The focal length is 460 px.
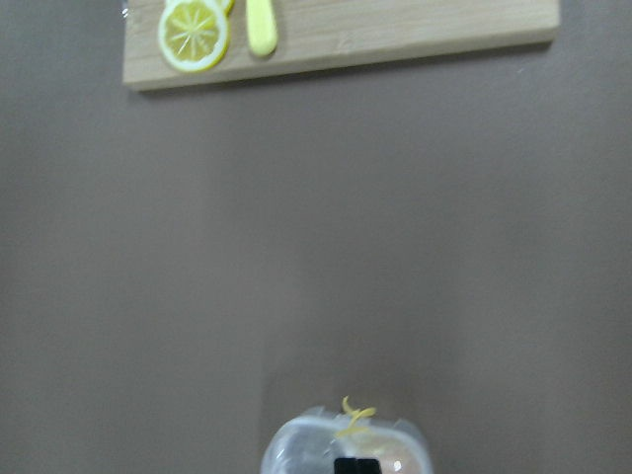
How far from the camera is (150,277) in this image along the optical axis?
1.222ft

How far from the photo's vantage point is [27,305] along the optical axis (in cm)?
40.0

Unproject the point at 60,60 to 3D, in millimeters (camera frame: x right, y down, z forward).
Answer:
(-235, -160, 418)

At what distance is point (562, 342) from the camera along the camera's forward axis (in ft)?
0.966

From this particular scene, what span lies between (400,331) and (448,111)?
160 millimetres

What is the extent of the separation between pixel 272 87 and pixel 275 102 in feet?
0.042

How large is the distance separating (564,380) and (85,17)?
1.600 feet

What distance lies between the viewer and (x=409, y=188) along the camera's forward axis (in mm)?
328

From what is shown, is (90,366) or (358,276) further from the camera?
(90,366)

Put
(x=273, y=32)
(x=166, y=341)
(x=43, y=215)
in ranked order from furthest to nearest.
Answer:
(x=43, y=215)
(x=166, y=341)
(x=273, y=32)

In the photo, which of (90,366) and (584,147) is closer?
(584,147)

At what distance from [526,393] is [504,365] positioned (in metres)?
0.022

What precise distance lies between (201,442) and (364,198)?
222mm

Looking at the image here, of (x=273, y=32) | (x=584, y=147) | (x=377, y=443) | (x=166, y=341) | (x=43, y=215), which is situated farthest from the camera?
(x=43, y=215)

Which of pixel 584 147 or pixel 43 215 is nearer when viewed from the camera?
pixel 584 147

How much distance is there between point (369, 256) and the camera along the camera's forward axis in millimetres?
330

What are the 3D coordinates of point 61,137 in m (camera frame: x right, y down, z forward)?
(-0.229, -0.088, 0.409)

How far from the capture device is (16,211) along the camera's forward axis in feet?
1.354

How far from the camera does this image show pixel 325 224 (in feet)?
1.118

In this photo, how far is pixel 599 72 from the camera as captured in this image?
305mm

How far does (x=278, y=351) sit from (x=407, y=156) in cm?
17.1

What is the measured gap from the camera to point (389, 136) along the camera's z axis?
1.101ft

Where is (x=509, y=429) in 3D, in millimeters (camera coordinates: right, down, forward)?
(125, 126, 297)
